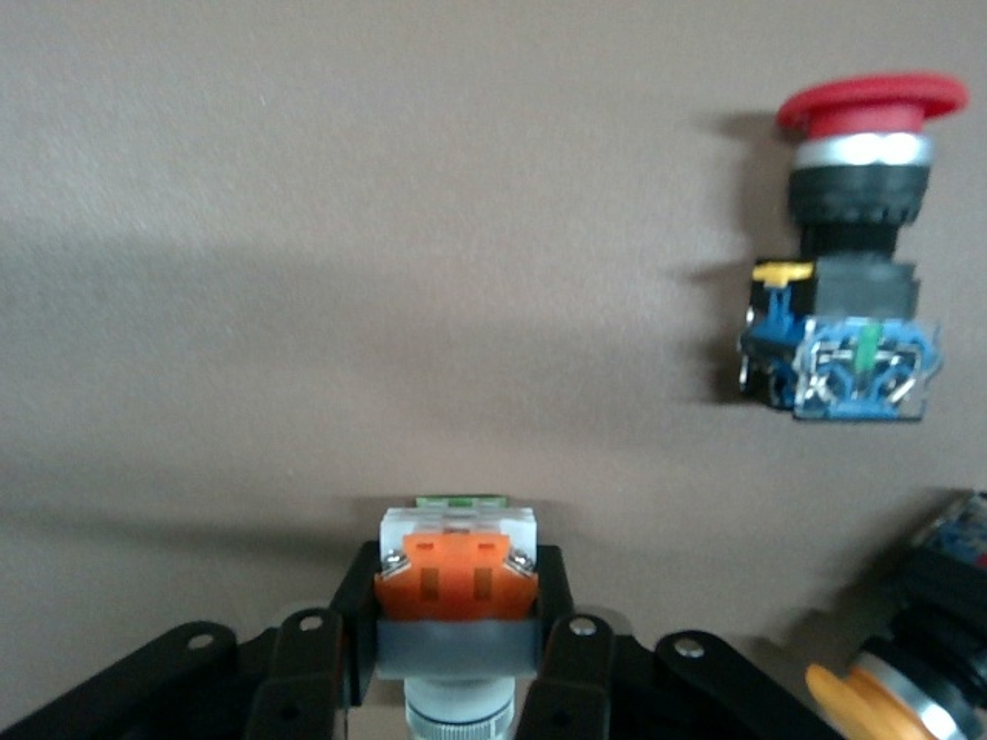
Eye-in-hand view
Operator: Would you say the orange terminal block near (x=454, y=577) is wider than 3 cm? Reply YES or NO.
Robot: NO
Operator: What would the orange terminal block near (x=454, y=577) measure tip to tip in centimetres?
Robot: 4 cm
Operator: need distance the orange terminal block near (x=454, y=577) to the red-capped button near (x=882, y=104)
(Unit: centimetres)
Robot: 14 cm
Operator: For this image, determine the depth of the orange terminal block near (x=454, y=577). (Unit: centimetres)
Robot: 14 cm
